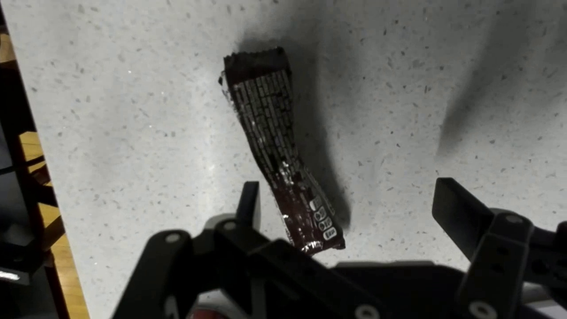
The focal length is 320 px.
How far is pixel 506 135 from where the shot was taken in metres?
0.18

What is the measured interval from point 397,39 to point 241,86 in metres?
0.08

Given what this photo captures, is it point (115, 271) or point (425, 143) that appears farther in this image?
point (115, 271)

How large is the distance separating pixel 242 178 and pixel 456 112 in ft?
0.41

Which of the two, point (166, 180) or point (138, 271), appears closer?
point (138, 271)

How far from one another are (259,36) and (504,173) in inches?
6.33

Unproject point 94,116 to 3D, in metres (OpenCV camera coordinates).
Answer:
(-0.107, -0.022, 0.181)

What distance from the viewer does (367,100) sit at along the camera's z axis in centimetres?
17.3

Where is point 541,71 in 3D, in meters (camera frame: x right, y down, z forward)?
(0.130, -0.043, 0.165)

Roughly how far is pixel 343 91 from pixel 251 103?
0.05 m

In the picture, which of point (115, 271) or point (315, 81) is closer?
point (315, 81)

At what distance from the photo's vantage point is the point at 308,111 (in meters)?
0.18

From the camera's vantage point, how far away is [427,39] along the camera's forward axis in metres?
0.16

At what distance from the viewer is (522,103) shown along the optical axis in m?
0.17

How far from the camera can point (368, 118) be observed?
0.18m

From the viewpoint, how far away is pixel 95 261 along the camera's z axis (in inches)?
8.97

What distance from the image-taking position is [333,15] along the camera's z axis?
0.510 ft

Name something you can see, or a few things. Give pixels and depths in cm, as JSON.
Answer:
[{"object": "speckled white counter", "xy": [376, 111], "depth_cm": 17.6}, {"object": "slim brown-wrapped bar", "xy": [270, 124], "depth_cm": 15.0}]
